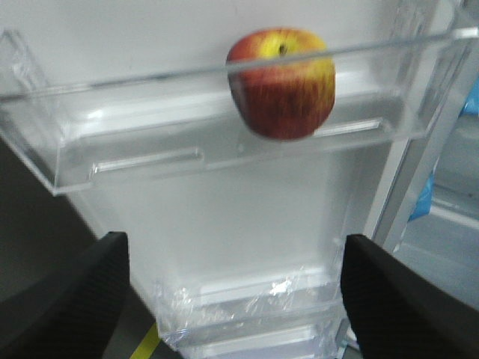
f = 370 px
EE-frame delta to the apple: 2.8 cm to the right, 2.6 cm up, 13.0 cm forward
